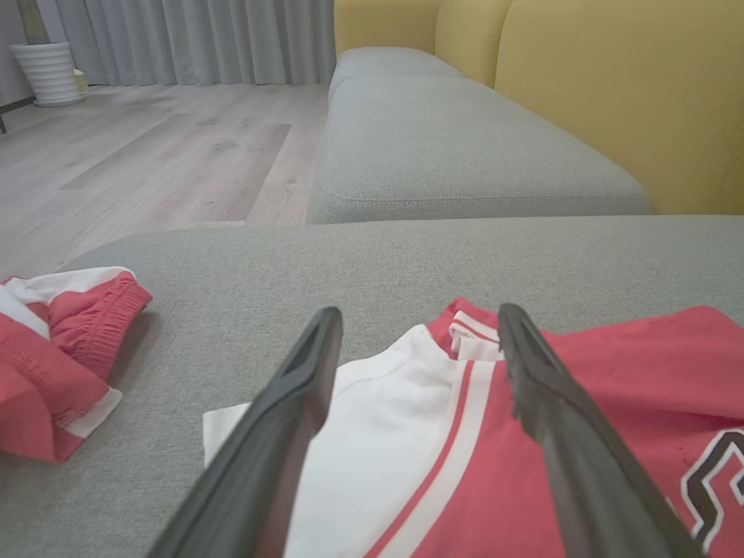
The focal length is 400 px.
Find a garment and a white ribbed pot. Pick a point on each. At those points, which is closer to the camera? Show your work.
Garment: at (7, 349), depth ≈ 17.9 cm
White ribbed pot: at (47, 64), depth ≈ 239.4 cm
Comparison: 17.9 < 239.4
Closer to the camera: garment
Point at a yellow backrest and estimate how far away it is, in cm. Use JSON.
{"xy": [732, 78], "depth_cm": 54.8}
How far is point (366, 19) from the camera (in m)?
2.432
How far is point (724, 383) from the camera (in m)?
0.184
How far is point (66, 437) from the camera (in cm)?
19.3
